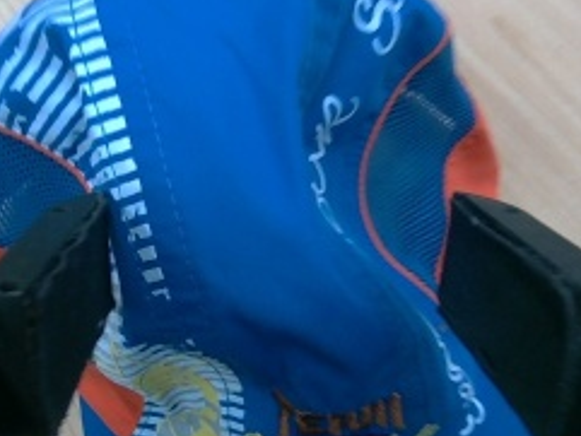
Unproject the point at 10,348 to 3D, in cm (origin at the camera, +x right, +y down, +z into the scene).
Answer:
(-3.5, 1.6, 6.2)

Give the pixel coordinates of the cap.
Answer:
(254, 133)

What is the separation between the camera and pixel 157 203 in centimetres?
8.9

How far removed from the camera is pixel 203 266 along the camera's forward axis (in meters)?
0.09

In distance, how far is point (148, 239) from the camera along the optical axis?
3.52 inches

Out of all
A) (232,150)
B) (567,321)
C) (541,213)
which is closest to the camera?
(567,321)

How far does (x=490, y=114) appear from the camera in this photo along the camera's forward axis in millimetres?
225

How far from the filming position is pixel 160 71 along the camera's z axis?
0.297 ft

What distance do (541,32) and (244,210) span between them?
0.673 ft

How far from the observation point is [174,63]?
0.09 meters

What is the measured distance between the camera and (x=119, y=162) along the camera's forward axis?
8.8 centimetres

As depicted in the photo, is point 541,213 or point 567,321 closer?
point 567,321

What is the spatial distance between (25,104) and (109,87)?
0.02 metres

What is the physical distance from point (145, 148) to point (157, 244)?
17 millimetres

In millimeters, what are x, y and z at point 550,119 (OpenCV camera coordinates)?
(107, -41, 227)

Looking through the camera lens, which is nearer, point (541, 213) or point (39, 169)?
point (39, 169)

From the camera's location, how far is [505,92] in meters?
0.23
